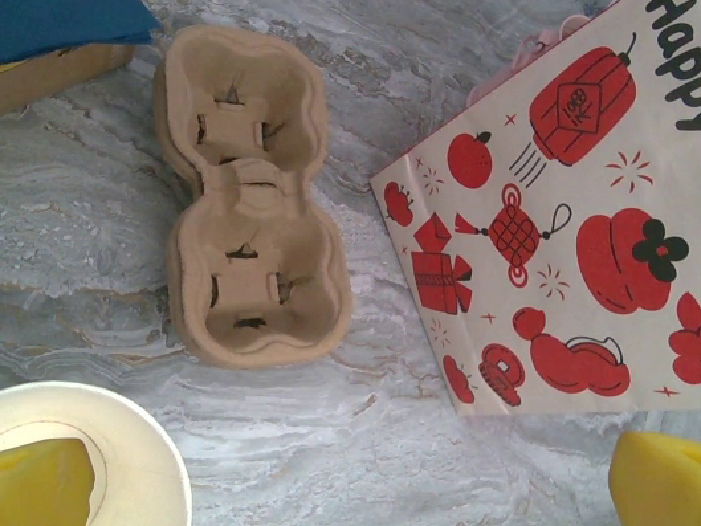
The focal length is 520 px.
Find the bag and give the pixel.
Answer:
(599, 216)

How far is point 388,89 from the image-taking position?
18.90 inches

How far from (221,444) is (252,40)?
259 mm

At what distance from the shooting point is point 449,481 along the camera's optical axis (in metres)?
0.406

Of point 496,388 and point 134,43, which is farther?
point 496,388

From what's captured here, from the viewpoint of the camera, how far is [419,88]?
19.73 inches

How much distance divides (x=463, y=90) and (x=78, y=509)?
20.58 inches

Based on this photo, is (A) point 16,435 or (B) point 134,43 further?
(B) point 134,43

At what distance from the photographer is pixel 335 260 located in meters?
0.328

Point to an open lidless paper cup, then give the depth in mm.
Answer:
(110,469), 246 mm

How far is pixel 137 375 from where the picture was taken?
30.8 cm

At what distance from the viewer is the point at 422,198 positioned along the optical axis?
1.276ft

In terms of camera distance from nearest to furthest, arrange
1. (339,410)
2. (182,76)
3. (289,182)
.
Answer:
(182,76) < (289,182) < (339,410)

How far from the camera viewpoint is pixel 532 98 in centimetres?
29.5

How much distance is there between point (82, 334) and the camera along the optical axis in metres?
0.299

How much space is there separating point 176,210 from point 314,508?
22.0 cm

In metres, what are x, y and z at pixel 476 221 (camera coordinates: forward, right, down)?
(0.352, 0.084, -0.028)

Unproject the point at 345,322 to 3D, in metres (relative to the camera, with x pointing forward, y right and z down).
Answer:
(0.317, -0.003, 0.036)

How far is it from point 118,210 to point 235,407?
0.482ft
